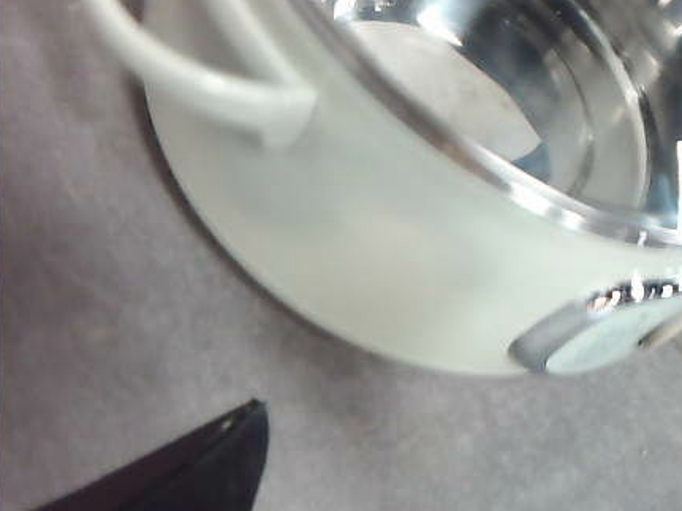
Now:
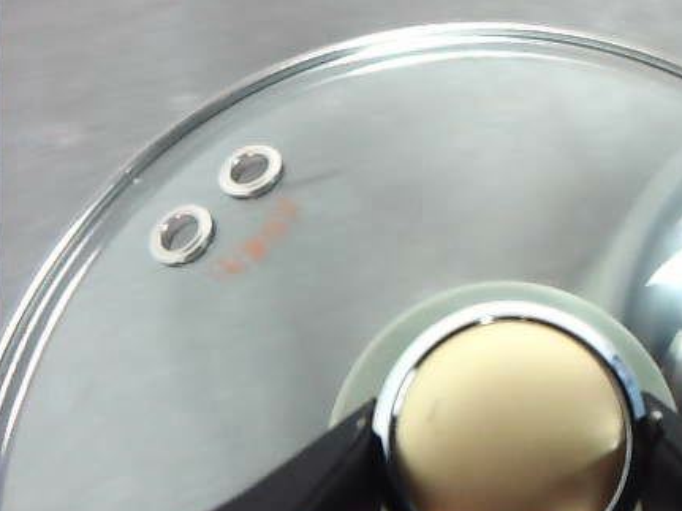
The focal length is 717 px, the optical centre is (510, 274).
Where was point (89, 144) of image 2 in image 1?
out of view
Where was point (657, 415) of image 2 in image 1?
on the gripper
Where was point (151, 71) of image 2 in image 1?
out of view
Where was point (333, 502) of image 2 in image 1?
on the gripper
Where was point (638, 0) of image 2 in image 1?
out of view
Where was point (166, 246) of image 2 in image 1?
out of view
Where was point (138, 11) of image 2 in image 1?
out of view
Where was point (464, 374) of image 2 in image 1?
out of view
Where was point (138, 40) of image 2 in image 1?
out of view
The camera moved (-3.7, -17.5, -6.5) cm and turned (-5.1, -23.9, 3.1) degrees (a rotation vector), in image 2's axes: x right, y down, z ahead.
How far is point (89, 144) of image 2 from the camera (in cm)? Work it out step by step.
Same point in image 1: out of view, so can't triangulate
Depth ≈ 41.9 cm
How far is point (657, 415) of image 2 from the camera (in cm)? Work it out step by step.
Same point in image 1: it moves with the camera, so can't triangulate
Depth ≈ 11.8 cm
